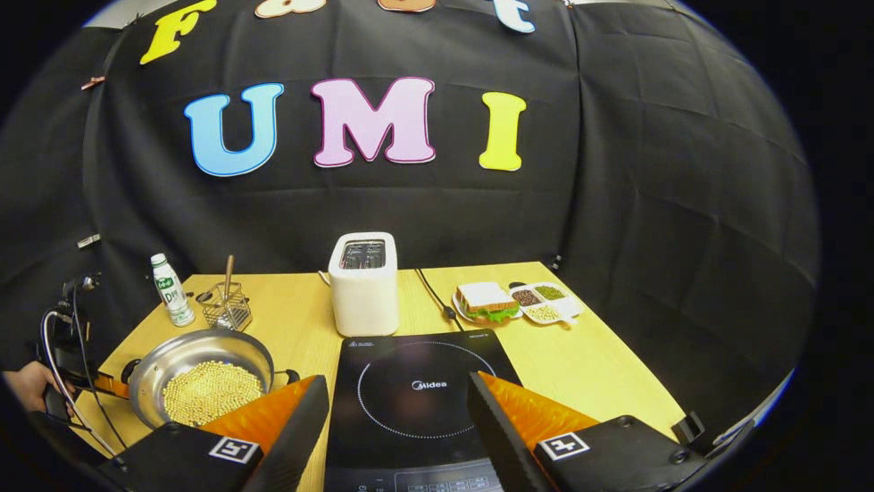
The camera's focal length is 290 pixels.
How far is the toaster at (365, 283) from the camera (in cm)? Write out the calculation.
True span ≈ 12.1 cm
Edges: (330, 285), (397, 283)
Span in pixels = sqrt((397 - 330)^2 + (285 - 283)^2) = 67 px
Depth = focal length * true span / span in pixels = 290 * 12.1 / 67 = 52.4 cm
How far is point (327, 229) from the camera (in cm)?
91.0
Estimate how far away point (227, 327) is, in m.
0.537
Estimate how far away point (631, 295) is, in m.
0.779
